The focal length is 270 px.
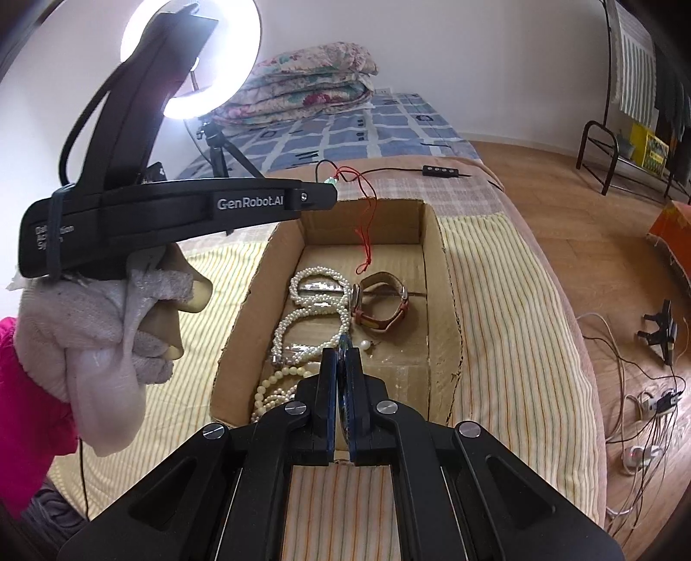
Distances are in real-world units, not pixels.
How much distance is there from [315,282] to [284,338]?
7.3 cm

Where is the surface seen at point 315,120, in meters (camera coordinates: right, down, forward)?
(-0.093, -0.648, 0.885)

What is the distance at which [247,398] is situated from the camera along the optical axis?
209 mm

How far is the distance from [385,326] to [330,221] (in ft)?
0.494

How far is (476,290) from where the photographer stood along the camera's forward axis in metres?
0.262

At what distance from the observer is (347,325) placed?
253 mm

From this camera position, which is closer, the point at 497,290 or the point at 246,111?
the point at 497,290

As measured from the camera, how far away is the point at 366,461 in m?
0.067

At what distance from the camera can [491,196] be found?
1.197 ft

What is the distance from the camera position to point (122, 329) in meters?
0.081

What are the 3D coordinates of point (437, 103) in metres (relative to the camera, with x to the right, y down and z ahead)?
(0.567, -1.068, 1.204)

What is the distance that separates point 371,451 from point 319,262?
27.0cm

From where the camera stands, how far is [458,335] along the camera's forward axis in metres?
0.170

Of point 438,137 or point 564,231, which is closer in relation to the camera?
point 438,137

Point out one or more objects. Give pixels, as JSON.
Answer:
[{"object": "thin blue ring", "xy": [343, 346]}]

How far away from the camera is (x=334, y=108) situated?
3.032 feet

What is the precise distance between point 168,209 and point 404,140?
2.299 feet
